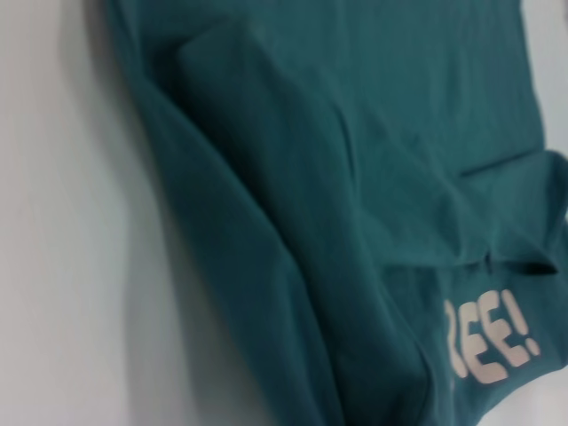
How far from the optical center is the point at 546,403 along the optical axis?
0.494 m

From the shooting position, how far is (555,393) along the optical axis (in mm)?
516

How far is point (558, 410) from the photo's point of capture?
518 mm
